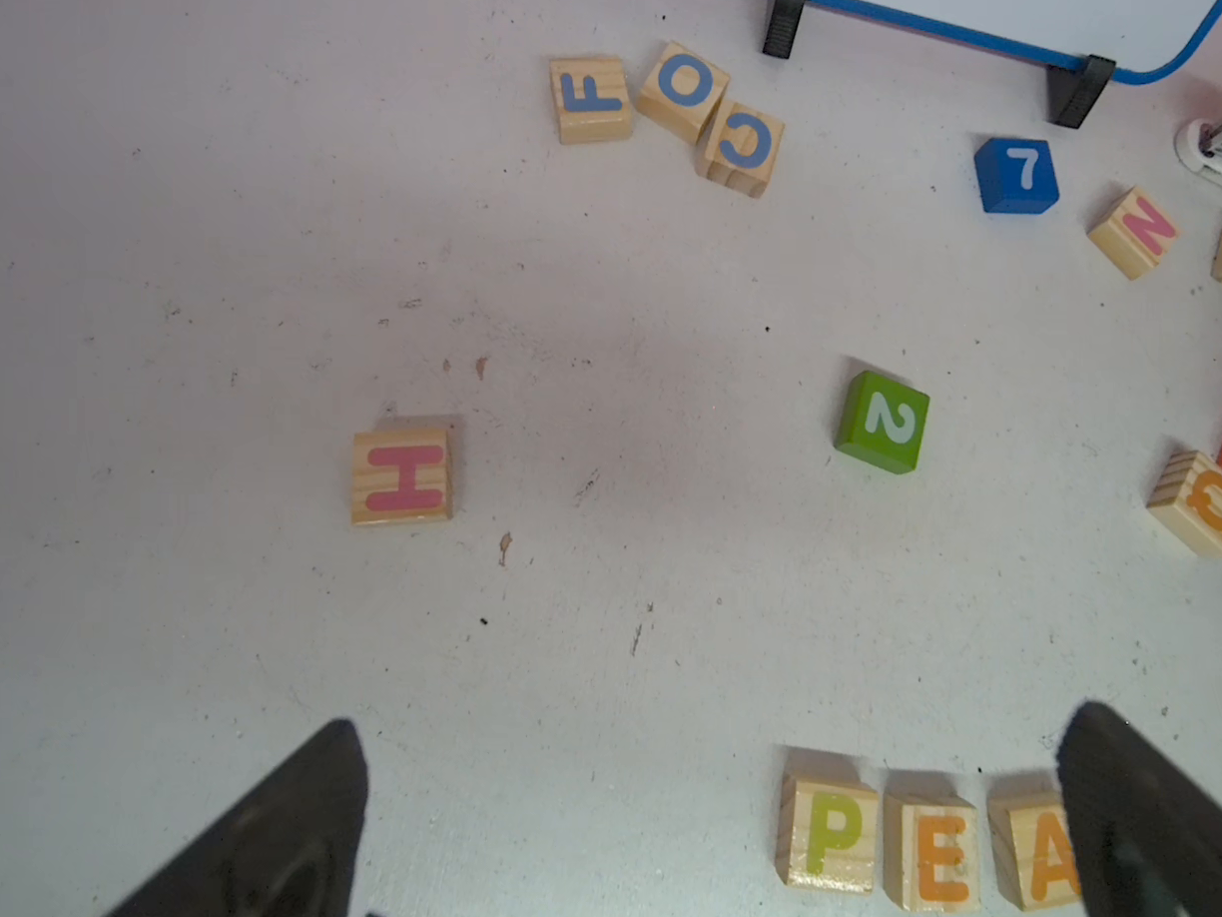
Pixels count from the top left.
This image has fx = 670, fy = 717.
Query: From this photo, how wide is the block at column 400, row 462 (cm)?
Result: 3.1 cm.
